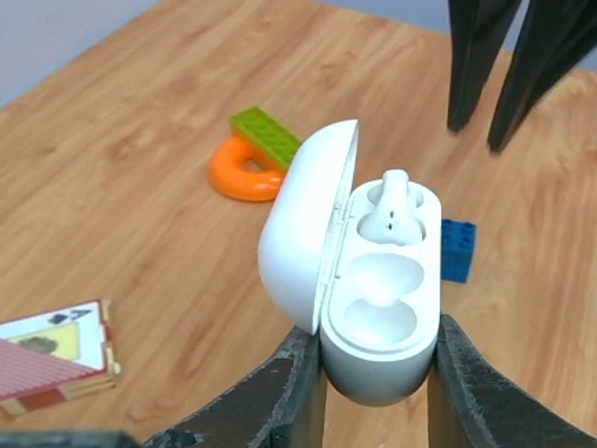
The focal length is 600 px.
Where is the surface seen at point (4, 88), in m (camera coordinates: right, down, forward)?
(-0.297, -0.138, 0.665)

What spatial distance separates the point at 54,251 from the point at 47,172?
0.341ft

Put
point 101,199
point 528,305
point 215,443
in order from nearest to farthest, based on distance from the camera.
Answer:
point 215,443 < point 528,305 < point 101,199

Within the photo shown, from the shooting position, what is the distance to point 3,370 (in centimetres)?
42.0

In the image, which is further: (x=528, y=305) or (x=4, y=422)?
(x=528, y=305)

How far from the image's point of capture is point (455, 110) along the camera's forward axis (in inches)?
10.09

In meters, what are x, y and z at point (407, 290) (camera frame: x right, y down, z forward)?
(0.023, 0.014, 0.121)

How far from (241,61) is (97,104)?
16.7 centimetres

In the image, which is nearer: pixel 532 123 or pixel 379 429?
pixel 379 429

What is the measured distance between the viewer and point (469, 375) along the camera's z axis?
99mm

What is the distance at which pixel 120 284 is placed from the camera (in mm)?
494

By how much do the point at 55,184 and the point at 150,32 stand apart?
0.278 meters

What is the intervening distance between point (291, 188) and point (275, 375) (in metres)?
0.039

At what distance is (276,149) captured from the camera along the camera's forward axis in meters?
0.555

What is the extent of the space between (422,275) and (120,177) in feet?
1.642

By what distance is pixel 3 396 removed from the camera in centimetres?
40.7

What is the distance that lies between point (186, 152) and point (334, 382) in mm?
512

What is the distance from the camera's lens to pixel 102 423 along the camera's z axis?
410 mm

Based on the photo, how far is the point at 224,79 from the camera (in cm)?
69.6

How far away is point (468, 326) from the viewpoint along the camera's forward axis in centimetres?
44.6

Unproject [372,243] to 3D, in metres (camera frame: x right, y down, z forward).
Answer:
(0.016, 0.004, 0.128)

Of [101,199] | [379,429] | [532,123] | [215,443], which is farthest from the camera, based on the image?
[532,123]

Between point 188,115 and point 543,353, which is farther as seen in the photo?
point 188,115
